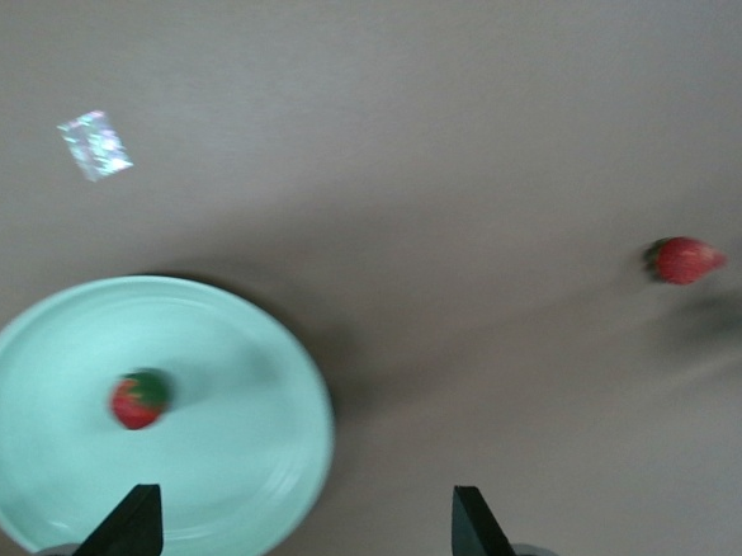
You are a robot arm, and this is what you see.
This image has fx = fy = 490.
Q: lateral offset of the plate located at (222, 444) from the end effector's fingertips. Report lengths in inches. Digits only. Positive means left.
2.5
How far ahead, along the approach direction, is the plate located at (222, 444) from the gripper fingers? Report lengths in inches. Digits only.
5.6
